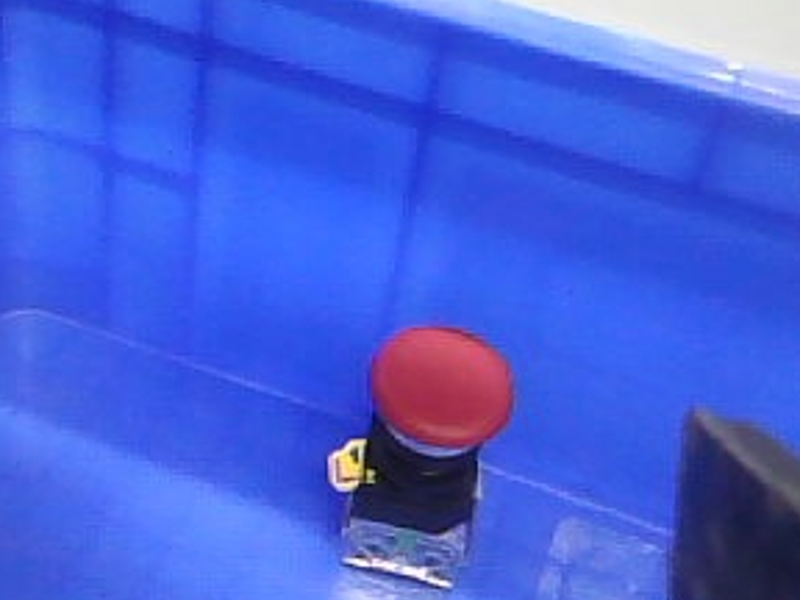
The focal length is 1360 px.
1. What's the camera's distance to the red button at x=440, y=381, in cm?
34.8 centimetres
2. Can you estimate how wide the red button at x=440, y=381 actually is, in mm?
36 millimetres
